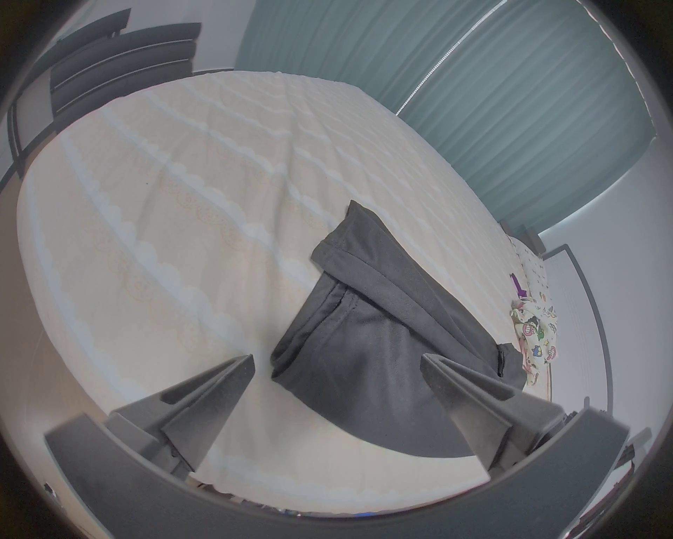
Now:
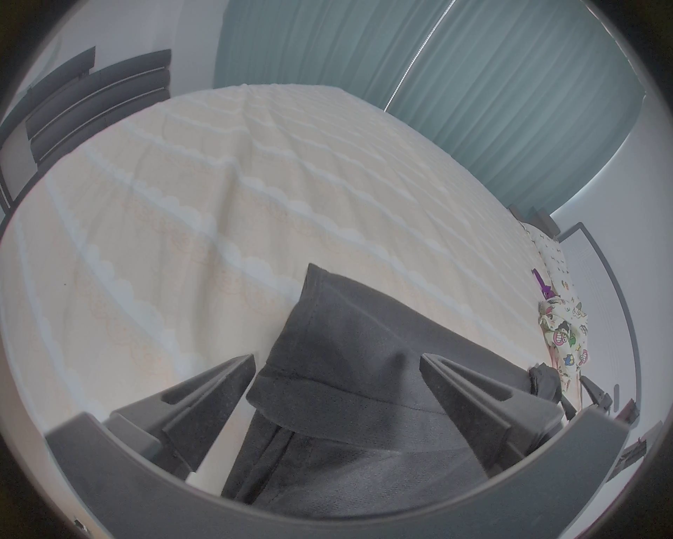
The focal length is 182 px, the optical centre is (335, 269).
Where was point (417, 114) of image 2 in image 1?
[426, 123]
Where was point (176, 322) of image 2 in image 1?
[258, 219]
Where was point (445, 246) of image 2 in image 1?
[431, 225]
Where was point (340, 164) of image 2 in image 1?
[360, 153]
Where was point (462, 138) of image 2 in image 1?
[464, 151]
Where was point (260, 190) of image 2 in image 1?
[308, 158]
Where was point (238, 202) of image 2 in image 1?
[295, 162]
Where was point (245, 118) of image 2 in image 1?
[289, 104]
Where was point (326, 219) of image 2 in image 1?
[351, 186]
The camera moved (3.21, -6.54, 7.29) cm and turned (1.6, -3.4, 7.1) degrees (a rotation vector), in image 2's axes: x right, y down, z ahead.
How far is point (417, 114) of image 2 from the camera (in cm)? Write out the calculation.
Match in image 1: (426, 123)
Lens distortion: too large to triangulate
Estimated depth ≈ 95.8 cm
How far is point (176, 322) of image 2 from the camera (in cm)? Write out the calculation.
Match in image 1: (258, 219)
Lens distortion: too large to triangulate
Estimated depth ≈ 8.7 cm
